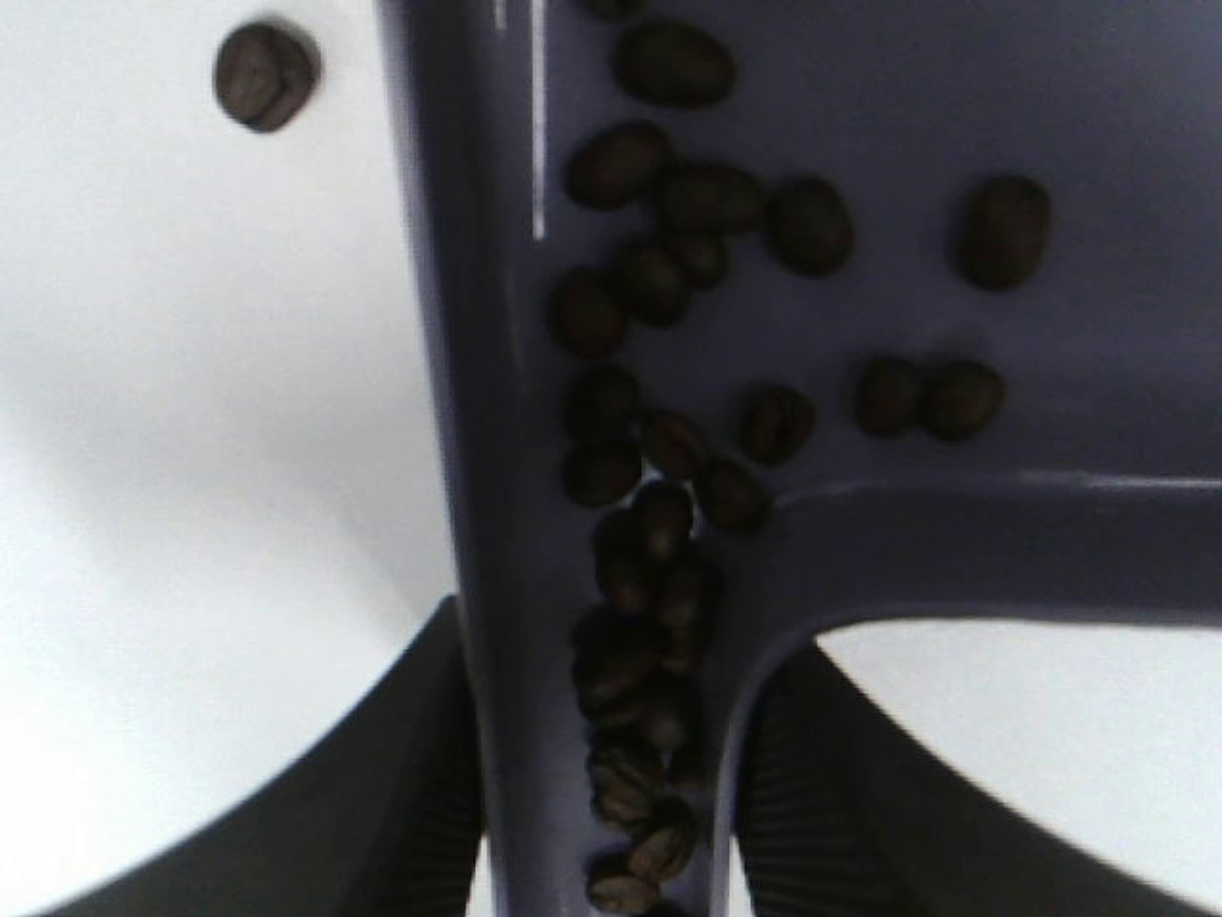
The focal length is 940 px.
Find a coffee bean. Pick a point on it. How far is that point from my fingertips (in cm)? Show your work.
Where the fingertips would meet: at (607, 664), depth ≈ 12.1 cm
Coffee bean: at (673, 65), depth ≈ 9.1 cm
Ahead = object depth - fingertip depth = 9.1 - 12.1 = -3.0 cm
Right of the fingertips ≈ 0.6 cm
Down from the fingertips ≈ -6.6 cm
Distance = √(ahead² + right² + down²) = √((-3.0)² + 0.6² + (-6.6)²) = 7.3 cm
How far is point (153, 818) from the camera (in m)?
0.157
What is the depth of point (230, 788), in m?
0.151
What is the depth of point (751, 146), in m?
0.097
